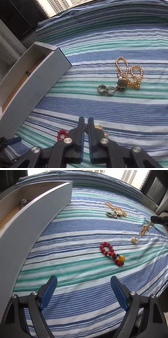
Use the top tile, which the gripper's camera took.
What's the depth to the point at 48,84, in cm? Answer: 37.5 cm
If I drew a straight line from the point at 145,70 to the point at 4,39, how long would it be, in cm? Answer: 104.2 cm
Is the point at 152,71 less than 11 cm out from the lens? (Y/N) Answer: N
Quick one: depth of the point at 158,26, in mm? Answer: 348 mm
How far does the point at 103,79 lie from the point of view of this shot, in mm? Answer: 316 mm
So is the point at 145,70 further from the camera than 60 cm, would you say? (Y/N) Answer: N
